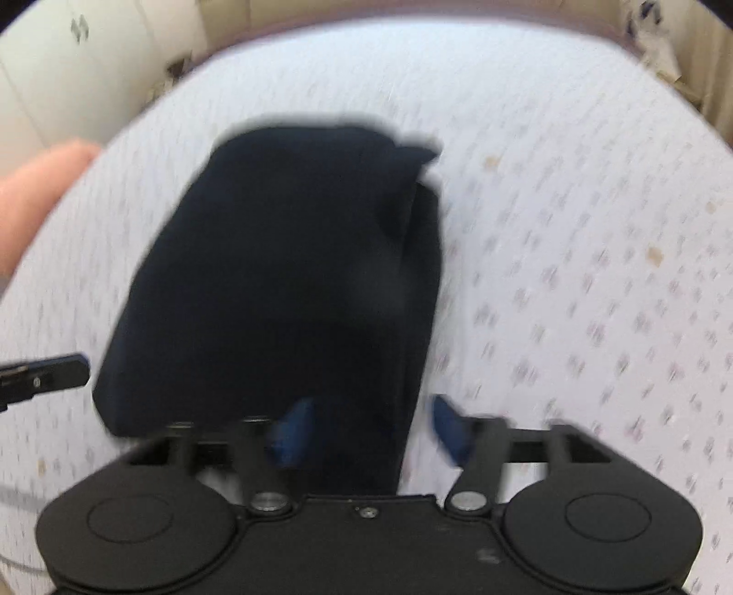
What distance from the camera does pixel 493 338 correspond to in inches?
9.63

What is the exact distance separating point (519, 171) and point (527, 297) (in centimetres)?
18.1

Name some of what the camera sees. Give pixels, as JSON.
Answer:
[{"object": "garment", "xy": [293, 293]}]

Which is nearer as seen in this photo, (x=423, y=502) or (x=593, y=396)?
(x=423, y=502)

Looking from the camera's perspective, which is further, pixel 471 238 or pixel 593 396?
pixel 471 238

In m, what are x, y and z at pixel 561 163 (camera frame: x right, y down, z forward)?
(0.234, -0.197, 0.346)

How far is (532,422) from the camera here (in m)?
0.21

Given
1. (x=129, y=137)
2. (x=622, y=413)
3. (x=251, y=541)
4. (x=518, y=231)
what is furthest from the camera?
(x=129, y=137)

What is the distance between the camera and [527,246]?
0.925 ft

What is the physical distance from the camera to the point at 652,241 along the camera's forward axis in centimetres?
26.7

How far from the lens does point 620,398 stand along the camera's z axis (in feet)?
0.66

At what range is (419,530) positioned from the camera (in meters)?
0.05

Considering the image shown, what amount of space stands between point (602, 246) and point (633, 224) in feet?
0.23

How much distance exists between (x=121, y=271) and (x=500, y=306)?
467 millimetres

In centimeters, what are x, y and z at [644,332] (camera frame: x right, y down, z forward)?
(22.8, 1.0, 22.1)

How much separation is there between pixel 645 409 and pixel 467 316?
0.540 ft

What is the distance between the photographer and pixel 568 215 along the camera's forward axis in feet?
0.97

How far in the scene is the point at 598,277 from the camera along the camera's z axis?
0.839 feet
